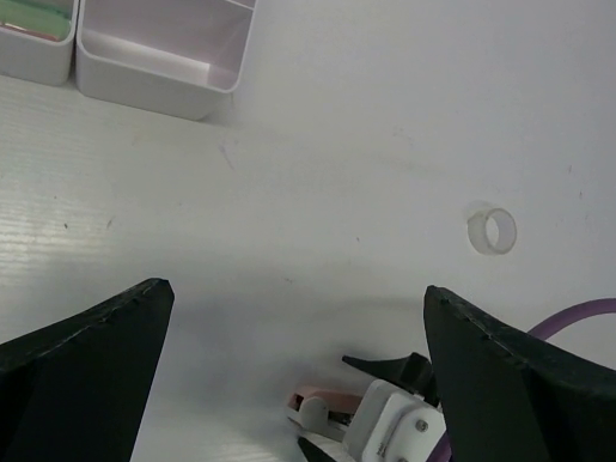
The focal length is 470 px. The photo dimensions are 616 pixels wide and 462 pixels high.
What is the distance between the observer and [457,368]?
11.3 centimetres

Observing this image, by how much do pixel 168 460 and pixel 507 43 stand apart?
54.2 centimetres

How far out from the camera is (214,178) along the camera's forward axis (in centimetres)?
36.3

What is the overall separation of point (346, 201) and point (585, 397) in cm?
36.2

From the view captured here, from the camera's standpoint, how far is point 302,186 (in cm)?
39.8

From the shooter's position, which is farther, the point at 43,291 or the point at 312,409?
the point at 312,409

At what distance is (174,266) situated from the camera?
34.4 cm

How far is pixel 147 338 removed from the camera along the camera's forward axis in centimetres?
13.1

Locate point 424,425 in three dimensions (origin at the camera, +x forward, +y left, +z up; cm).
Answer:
(23.0, -5.8, -9.7)

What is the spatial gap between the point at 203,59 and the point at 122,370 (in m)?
0.292

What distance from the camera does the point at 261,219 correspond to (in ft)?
1.244

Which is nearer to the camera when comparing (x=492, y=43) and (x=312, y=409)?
(x=312, y=409)

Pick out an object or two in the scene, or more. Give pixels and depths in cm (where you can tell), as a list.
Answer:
- clear tape ring (492,232)
- white divided container (158,79): 28.6 cm

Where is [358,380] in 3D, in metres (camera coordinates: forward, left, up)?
(0.412, -0.044, -0.132)

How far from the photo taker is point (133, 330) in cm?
12.2

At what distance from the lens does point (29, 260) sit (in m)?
0.302

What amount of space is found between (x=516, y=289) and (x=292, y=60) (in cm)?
34.1

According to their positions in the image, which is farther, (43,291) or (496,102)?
(496,102)
